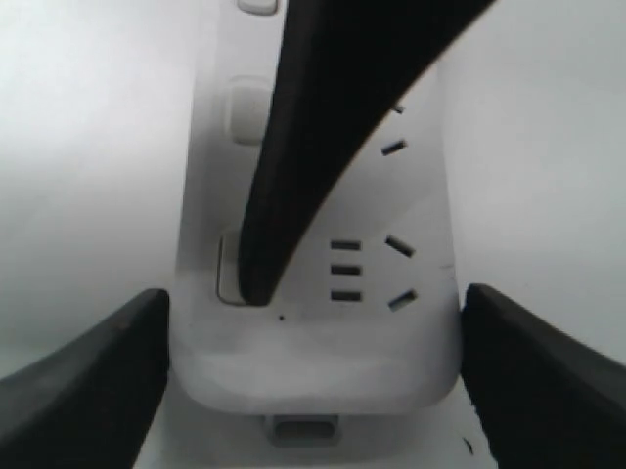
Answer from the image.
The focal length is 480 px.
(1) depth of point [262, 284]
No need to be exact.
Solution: From the lens, point [262, 284] is about 10 cm away.
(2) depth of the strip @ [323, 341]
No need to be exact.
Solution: From the lens, the strip @ [323, 341] is about 11 cm away.
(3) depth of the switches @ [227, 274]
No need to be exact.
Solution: From the lens, the switches @ [227, 274] is about 11 cm away.
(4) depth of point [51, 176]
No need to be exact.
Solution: From the lens, point [51, 176] is about 14 cm away.
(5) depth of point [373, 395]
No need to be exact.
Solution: From the lens, point [373, 395] is about 11 cm away.
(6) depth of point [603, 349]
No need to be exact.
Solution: From the lens, point [603, 349] is about 16 cm away.
